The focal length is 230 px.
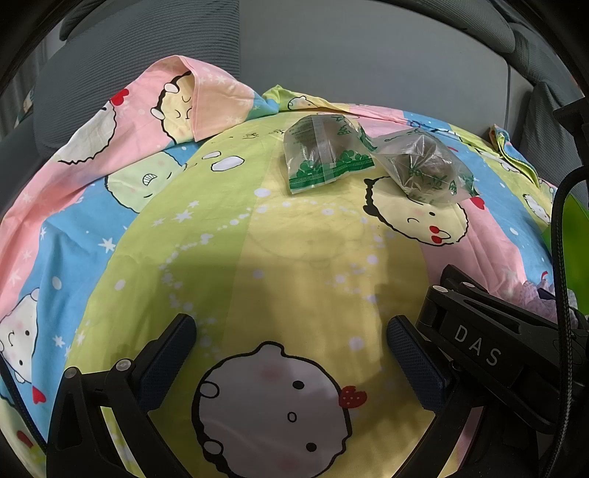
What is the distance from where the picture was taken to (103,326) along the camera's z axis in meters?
0.10

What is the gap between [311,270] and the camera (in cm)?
12.9

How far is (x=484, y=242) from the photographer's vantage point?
141 mm

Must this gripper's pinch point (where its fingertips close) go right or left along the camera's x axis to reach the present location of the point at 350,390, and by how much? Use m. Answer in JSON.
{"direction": "right", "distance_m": 0.026}

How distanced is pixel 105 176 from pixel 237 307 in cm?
24.8

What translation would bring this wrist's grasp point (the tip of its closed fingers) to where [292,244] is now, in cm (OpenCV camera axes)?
(0.0, -3.9, 1.1)

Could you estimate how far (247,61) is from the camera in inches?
14.38

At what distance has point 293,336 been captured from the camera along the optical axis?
0.342ft

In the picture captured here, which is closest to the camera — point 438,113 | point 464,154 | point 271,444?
point 271,444

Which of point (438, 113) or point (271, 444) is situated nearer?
point (271, 444)

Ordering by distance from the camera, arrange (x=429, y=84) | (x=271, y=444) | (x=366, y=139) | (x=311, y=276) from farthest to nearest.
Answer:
(x=429, y=84) → (x=366, y=139) → (x=311, y=276) → (x=271, y=444)

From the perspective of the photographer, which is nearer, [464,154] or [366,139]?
[366,139]

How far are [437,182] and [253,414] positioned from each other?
0.19 meters

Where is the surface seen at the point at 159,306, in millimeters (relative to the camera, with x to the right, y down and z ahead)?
(-76, 32, 111)

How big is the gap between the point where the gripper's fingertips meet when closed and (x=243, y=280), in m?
0.03

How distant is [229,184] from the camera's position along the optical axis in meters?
0.19

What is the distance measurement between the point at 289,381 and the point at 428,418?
72 millimetres

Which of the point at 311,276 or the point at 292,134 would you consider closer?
the point at 311,276

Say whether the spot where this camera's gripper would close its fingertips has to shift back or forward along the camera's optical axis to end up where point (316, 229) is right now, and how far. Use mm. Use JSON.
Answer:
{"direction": "forward", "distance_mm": 20}

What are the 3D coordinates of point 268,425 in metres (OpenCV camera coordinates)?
(-0.010, 0.075, 0.076)

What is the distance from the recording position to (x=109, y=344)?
0.306 feet

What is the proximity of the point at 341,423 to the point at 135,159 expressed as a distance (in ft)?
1.09

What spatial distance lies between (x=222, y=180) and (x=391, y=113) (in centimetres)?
39.1

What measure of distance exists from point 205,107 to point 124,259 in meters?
0.25

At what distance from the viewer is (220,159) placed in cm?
23.0

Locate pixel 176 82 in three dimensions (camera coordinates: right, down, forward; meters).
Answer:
(-0.176, -0.257, 0.239)

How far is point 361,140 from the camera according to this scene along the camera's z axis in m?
0.15
